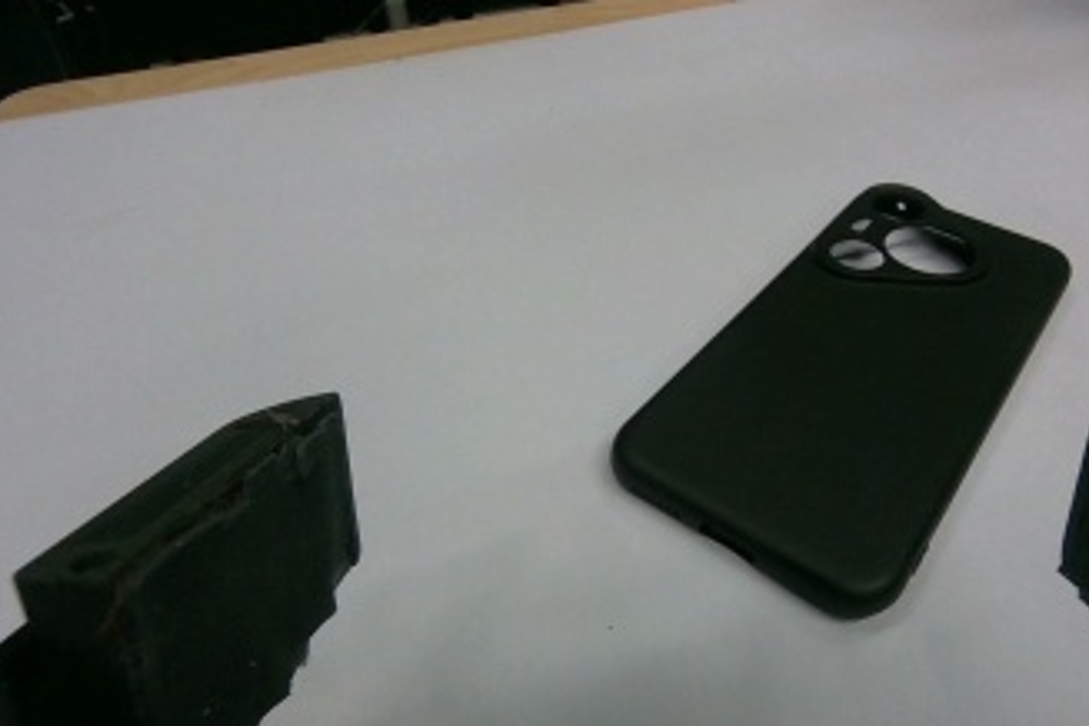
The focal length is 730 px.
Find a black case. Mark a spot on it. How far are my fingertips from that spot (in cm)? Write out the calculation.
Where the fingertips would meet: at (704, 448), depth ~ 11.4 cm
Black case: at (844, 401), depth ~ 19.4 cm
Ahead = object depth - fingertip depth = 19.4 - 11.4 = 8.0 cm
Right of the fingertips ~ 4.4 cm
Down from the fingertips ~ -0.7 cm
Distance = sqrt(ahead**2 + right**2 + down**2) = sqrt(8.0**2 + 4.4**2 + (-0.7)**2) = 9.2 cm
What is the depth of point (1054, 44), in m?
0.392
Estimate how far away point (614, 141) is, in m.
0.313
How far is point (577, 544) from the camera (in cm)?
17.4
